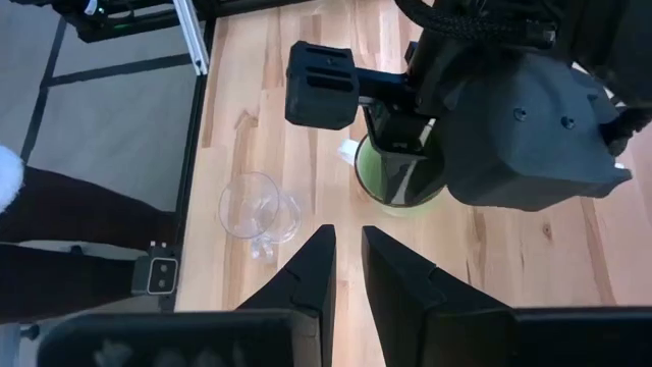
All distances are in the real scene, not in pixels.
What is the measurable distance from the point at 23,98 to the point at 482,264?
2.493m

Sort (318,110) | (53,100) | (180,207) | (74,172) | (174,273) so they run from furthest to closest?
(53,100) → (74,172) → (180,207) → (174,273) → (318,110)

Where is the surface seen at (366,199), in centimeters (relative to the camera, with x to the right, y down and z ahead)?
(5.2, 2.0, 41.0)

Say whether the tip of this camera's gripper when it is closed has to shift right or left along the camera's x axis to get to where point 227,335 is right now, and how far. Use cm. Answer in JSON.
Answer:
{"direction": "left", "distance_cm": 2.1}

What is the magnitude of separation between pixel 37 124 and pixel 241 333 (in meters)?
2.366

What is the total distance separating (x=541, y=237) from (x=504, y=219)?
3.9cm

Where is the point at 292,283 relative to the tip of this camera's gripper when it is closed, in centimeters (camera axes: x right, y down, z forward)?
(-1.7, 0.2, -4.3)

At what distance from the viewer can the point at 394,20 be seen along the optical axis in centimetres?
47.4

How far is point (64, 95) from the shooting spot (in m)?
1.798

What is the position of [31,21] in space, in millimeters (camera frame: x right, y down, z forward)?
(-1853, -1020, 2076)

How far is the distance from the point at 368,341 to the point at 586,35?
1.101ft

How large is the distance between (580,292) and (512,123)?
0.301 m

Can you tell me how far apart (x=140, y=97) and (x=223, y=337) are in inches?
75.04

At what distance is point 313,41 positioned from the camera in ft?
1.638

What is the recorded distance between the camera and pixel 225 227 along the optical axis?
44.5cm

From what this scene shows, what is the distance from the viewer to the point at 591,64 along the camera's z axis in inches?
5.06

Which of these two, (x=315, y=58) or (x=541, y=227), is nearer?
(x=315, y=58)

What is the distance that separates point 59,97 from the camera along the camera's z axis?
71.04 inches

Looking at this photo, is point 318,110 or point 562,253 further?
point 562,253

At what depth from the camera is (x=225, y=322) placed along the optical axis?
0.034 meters

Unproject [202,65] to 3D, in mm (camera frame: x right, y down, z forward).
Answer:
(-195, -188, 528)

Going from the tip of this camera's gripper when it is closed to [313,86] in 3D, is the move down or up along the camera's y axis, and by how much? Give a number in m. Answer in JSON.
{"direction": "up", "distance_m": 0.063}

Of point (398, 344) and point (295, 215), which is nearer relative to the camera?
point (398, 344)

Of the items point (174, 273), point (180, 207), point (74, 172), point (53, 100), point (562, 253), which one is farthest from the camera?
point (53, 100)

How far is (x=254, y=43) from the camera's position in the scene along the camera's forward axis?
0.527 meters

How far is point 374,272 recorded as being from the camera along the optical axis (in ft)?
0.301

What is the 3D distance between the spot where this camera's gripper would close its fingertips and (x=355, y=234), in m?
0.297
